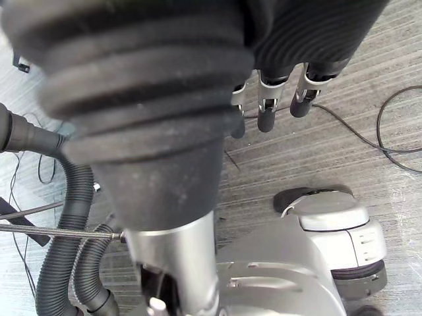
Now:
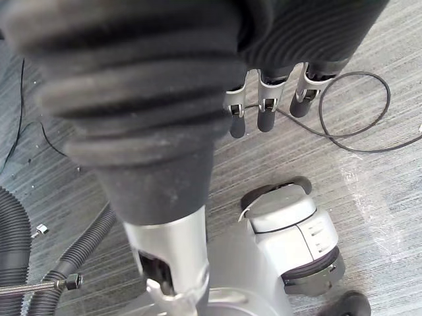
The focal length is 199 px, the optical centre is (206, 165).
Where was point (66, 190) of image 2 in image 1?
hidden
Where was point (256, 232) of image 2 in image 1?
[304, 229]
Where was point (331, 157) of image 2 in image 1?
[380, 170]
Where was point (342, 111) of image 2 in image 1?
[403, 125]
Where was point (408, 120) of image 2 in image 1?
out of view
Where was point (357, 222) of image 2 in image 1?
[393, 243]
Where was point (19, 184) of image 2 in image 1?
hidden
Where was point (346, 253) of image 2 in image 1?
hidden
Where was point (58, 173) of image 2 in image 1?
hidden
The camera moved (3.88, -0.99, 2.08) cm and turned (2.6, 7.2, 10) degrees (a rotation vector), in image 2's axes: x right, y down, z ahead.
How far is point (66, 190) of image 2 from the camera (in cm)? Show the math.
Same point in image 1: hidden, so can't triangulate
Depth by eye ≈ 79.0 cm
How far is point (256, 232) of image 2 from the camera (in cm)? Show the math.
Same point in image 1: (304, 229)
Lens distortion: small
With the camera's turn undone = (304, 229) rotated by (-2.6, -7.2, -10) degrees = (286, 220)
Disparity in x = 286 - 256 = 30 px
Pixels from centre = 286 - 206 = 80 px
Depth = (focal length * move right - pixels from centre * move ahead) / disparity = (199 * 3.88 - 80 * 2.08) / 30 = (772.12 - 166.4) / 30 = 605.72 / 30 = 20.2 cm
